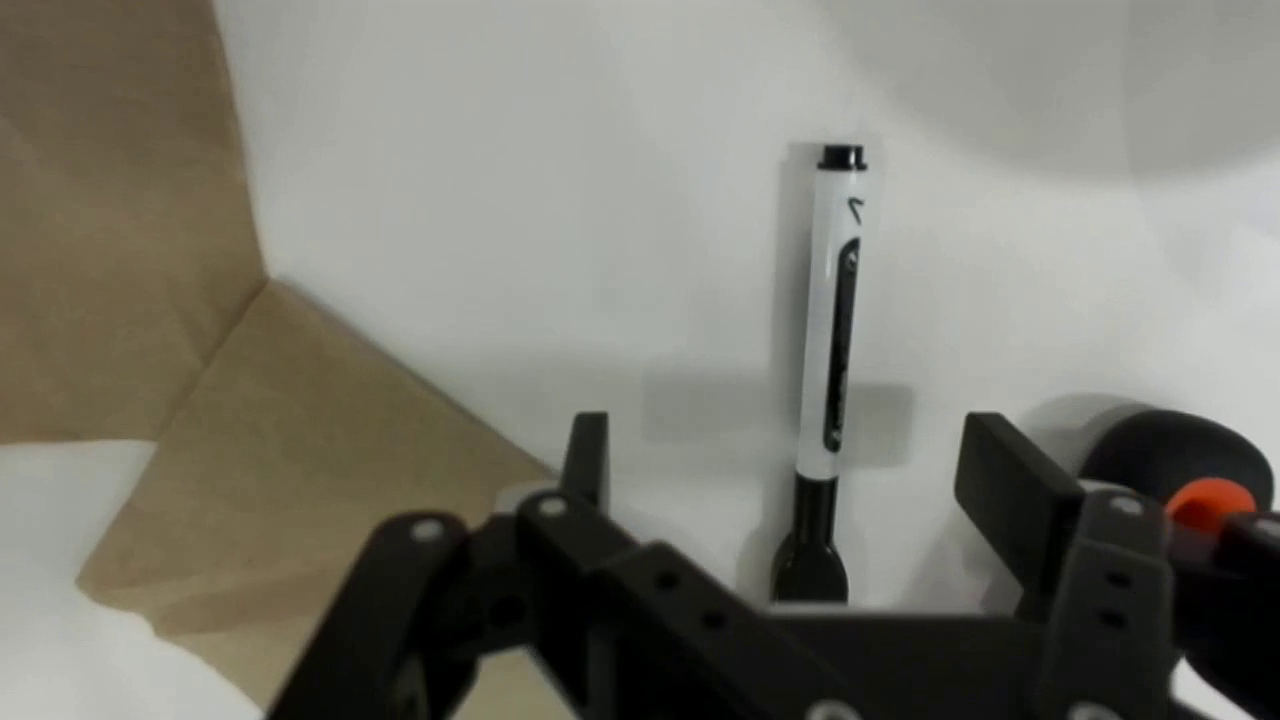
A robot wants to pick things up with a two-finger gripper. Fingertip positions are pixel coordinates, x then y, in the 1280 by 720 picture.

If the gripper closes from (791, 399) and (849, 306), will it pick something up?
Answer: No

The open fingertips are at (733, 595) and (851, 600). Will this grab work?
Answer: No

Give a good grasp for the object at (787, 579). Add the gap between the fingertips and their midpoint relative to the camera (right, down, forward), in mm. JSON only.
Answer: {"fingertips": [[751, 391], [882, 394]], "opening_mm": 32, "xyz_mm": [41, 7, 177]}

